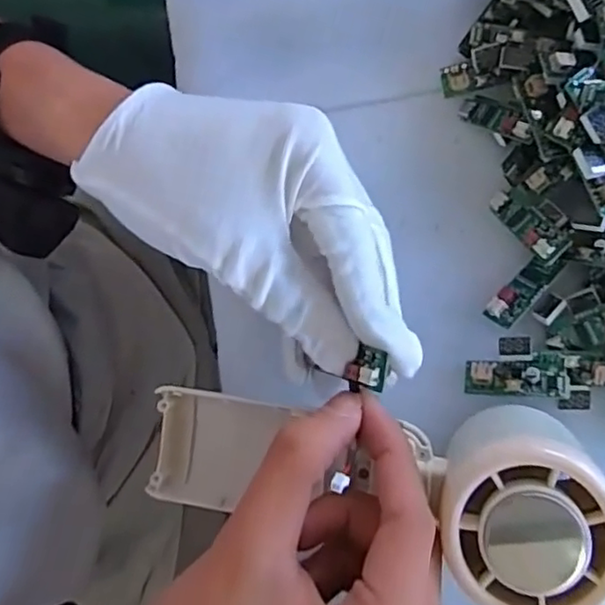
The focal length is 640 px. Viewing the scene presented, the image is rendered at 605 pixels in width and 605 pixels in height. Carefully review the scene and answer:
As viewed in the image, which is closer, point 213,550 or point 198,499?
point 213,550

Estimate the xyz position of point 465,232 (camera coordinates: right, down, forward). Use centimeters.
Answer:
(7.1, -3.0, 27.0)

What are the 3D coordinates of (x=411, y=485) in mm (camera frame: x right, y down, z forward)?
(34, 56, 206)

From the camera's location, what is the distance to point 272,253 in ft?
0.728

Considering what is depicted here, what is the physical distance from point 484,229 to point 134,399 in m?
0.284

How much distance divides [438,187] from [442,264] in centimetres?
3.5

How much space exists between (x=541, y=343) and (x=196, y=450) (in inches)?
5.67

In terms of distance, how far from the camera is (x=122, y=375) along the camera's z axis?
1.473 feet

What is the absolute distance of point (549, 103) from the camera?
0.821ft

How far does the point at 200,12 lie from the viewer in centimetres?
31.2

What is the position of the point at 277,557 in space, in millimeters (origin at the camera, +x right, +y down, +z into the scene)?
(-7, 75, 200)

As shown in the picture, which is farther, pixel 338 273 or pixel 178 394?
pixel 178 394

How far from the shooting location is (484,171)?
273 mm

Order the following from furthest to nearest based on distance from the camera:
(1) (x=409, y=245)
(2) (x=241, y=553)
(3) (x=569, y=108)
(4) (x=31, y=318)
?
(4) (x=31, y=318) > (1) (x=409, y=245) > (3) (x=569, y=108) > (2) (x=241, y=553)

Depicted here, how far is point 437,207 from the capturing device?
0.896ft

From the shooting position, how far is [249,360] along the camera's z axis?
276mm

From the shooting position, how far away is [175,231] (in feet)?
0.724

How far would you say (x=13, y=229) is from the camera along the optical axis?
11.53 inches

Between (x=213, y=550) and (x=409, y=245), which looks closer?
(x=213, y=550)

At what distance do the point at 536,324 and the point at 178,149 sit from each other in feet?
0.516

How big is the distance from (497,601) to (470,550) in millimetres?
17

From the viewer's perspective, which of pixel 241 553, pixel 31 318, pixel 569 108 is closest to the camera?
pixel 241 553

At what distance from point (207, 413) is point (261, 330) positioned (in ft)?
0.133
